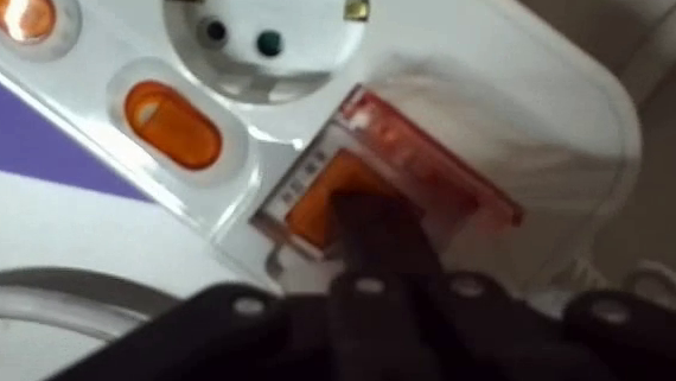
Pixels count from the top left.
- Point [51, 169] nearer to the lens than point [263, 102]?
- No.
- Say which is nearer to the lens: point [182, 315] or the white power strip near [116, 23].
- It looks like point [182, 315] is nearer.
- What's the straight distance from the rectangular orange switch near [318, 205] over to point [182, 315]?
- That's roughly 0.059 m.
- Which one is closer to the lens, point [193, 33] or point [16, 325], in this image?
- Point [193, 33].
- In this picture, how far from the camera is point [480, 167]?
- Approximately 0.167 m.
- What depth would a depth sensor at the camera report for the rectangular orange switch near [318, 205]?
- The depth is 0.172 m.
